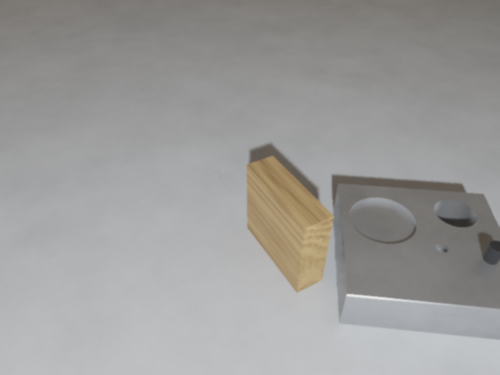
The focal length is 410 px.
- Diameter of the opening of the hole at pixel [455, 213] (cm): 2.9 cm
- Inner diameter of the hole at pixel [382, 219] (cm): 4.6 cm
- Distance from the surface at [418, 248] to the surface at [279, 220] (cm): 9.4 cm
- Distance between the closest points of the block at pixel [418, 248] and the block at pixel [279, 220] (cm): 1.0 cm
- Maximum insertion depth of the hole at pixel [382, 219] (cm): 0.3 cm
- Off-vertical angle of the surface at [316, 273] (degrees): 0°
